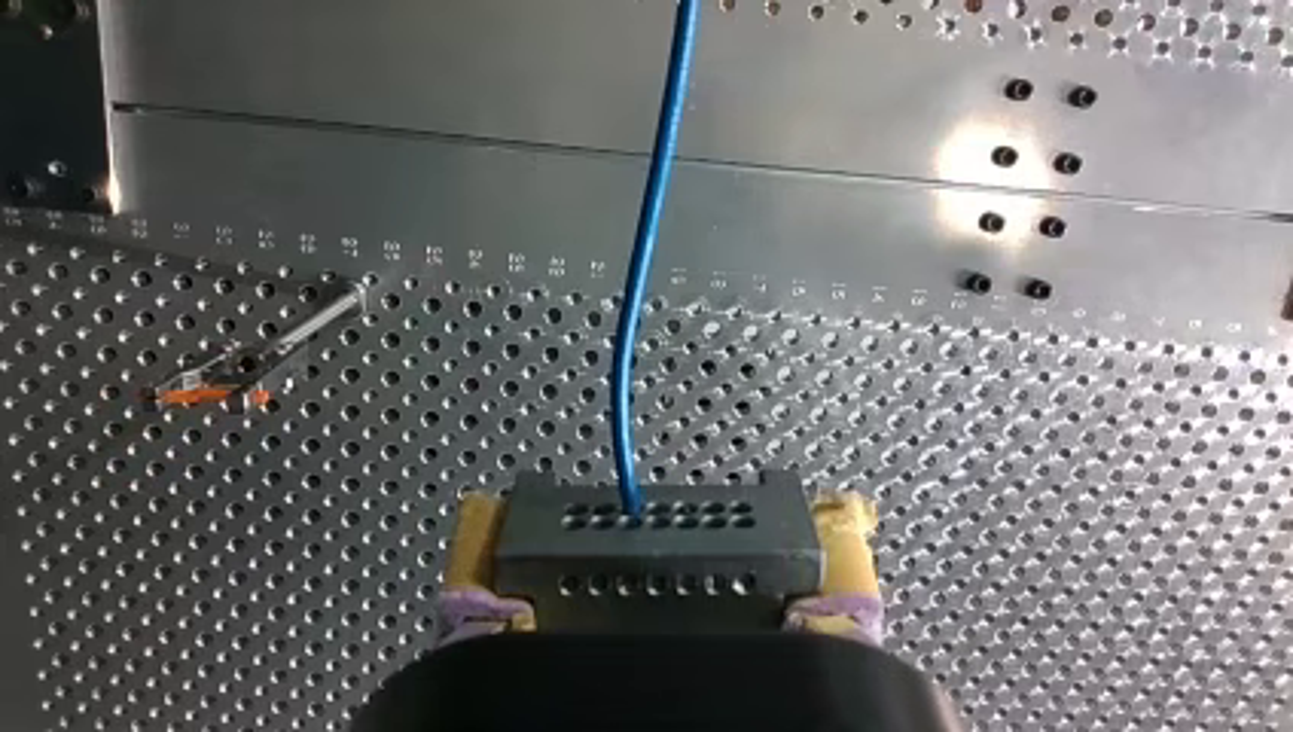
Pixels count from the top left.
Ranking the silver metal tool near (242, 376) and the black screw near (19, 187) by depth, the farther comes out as the black screw.
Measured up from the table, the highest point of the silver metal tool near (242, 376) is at 16.1 cm.
